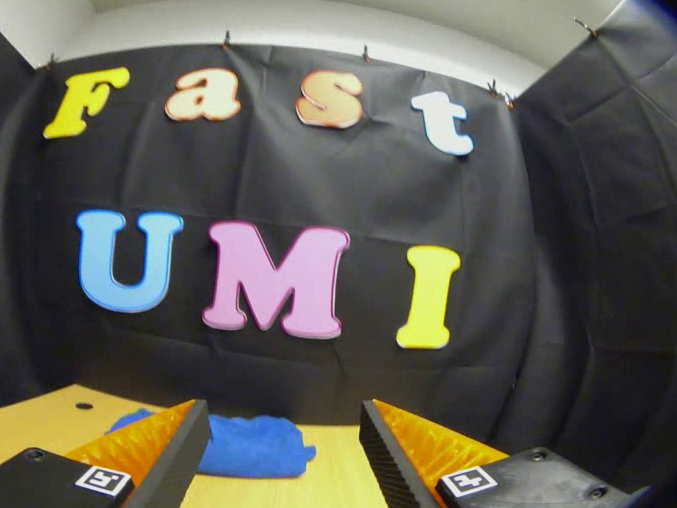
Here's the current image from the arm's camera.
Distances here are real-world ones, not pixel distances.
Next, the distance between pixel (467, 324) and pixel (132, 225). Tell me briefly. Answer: Looks like 1012 mm.
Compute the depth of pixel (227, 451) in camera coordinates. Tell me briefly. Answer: About 563 mm.
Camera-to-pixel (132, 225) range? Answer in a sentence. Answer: It's about 749 mm away.
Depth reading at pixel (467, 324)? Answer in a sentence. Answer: I'd estimate 874 mm.
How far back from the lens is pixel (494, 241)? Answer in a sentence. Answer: Pixel (494, 241) sits about 919 mm away.
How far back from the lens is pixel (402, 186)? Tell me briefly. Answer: Roughly 890 mm from the viewpoint.
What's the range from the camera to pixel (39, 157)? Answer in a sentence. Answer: The camera is 667 mm from pixel (39, 157).
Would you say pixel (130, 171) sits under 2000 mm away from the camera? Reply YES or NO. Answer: YES
